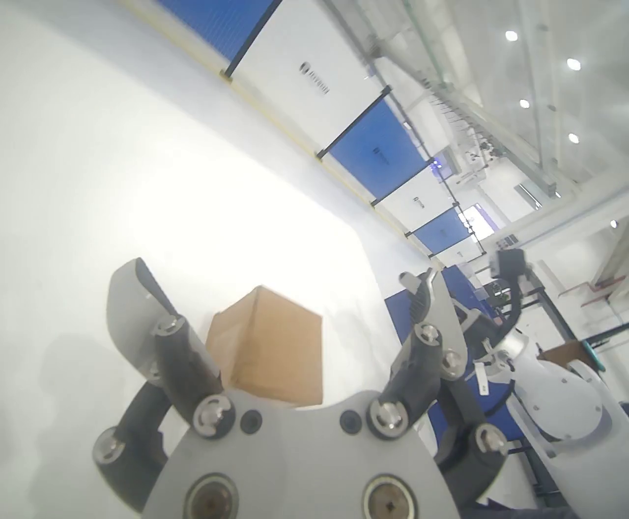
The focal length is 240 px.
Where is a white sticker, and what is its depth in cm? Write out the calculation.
Location: (483, 386)
Opposite edges: (478, 362), (485, 395)
Apparent span = √((485 − 478)² + (395 − 362)²) = 34 px
True span ≈ 4.0 cm
Depth = focal length × true span ÷ apparent span = 240 × 4.0 ÷ 34 = 28.2 cm
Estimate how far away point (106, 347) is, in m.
0.171
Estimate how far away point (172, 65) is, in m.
1.794
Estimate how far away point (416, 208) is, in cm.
440.7
